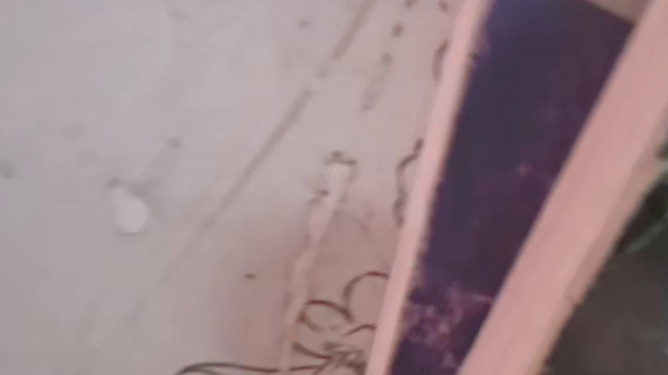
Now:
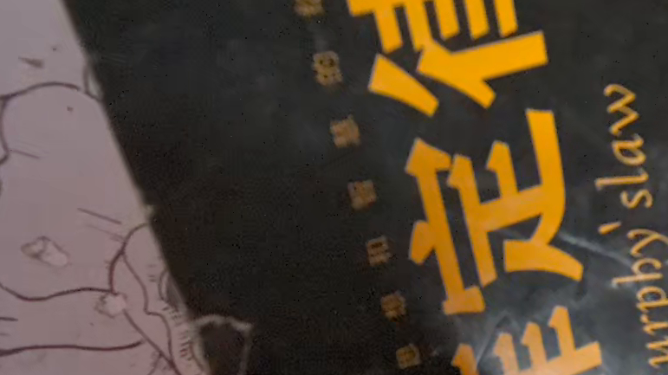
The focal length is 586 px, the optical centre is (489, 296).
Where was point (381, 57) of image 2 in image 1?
moved
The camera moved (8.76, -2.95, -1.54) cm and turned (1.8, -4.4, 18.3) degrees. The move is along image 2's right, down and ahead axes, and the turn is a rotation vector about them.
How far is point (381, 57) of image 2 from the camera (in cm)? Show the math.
Match in image 1: it moved, so can't triangulate
Depth ≈ 8.4 cm
